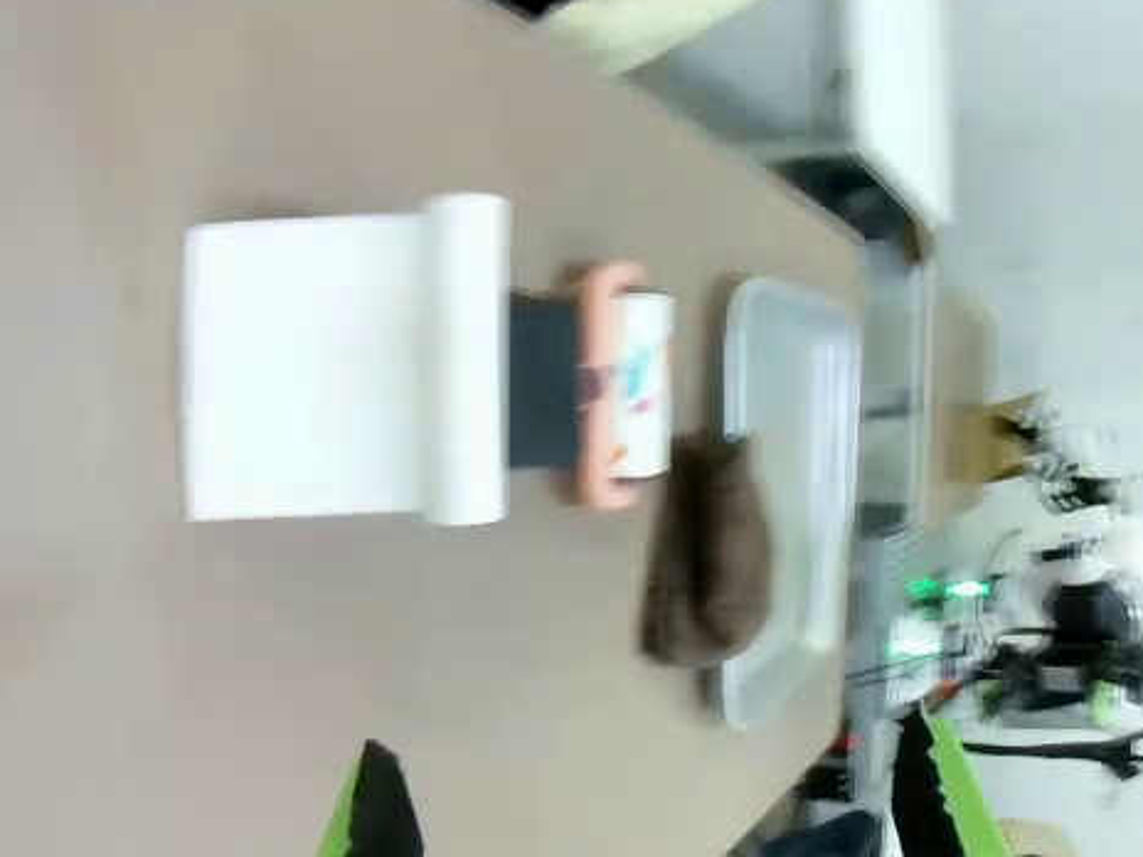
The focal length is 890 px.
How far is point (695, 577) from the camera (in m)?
0.611
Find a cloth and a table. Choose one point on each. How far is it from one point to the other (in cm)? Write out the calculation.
Cloth: at (700, 552), depth ≈ 61.0 cm
Table: at (38, 136), depth ≈ 21.5 cm
Difference across the image ≈ 26.9 cm
Depth difference = 61.0 - 21.5 = 39.5 cm
Straight-line distance = sqrt(difference across the image^2 + depth difference^2) = sqrt(26.9^2 + 39.5^2) = 47.8 cm
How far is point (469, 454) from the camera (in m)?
0.285
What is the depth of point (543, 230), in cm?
46.1
